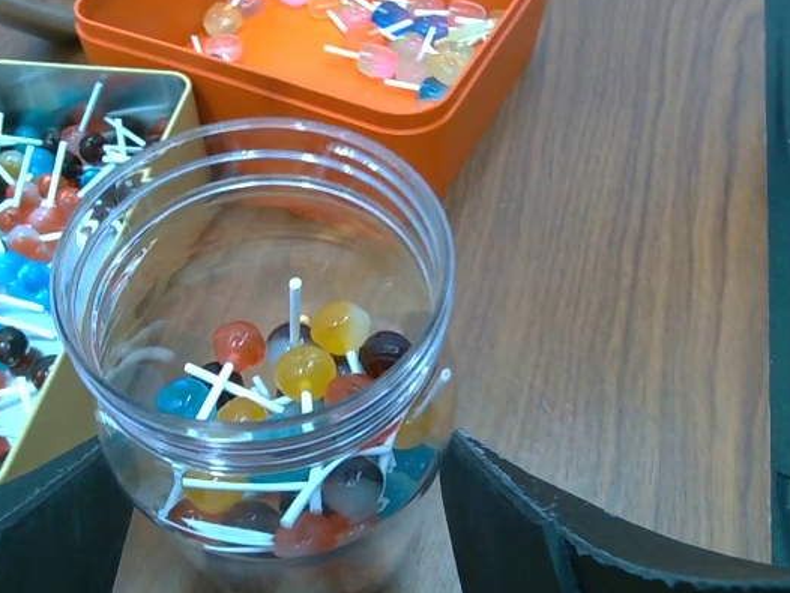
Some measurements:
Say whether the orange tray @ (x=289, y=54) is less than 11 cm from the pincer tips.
No

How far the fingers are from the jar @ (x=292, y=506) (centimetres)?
That's about 4.5 cm.

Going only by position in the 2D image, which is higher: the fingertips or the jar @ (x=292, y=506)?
The fingertips are higher in the 2D image.

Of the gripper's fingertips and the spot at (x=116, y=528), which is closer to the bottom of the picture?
The spot at (x=116, y=528) is nearer the bottom of the picture than the gripper's fingertips.

